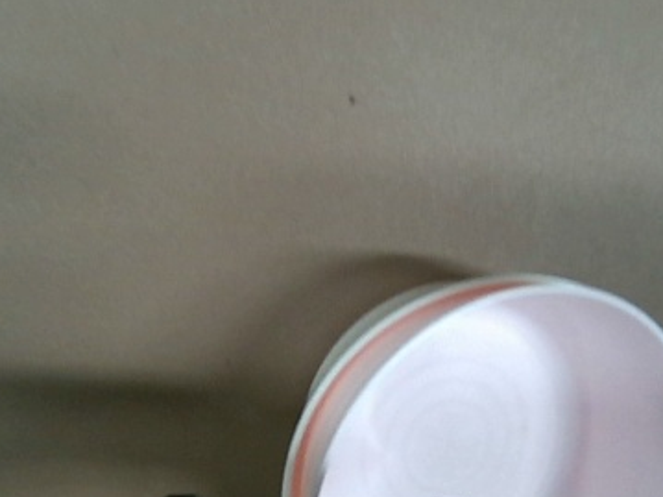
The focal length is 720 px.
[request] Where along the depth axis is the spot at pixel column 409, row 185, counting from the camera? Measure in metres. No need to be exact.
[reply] 0.21 metres
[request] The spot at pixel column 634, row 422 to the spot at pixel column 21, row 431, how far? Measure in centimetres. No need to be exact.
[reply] 18 centimetres
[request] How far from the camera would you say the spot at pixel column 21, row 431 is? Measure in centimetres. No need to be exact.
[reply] 20 centimetres
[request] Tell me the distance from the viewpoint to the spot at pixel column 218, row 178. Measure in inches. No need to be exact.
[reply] 8 inches
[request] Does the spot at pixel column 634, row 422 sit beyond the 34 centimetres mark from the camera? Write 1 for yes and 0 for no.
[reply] 0
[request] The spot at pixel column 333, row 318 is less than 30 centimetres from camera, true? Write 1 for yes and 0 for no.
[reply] 1
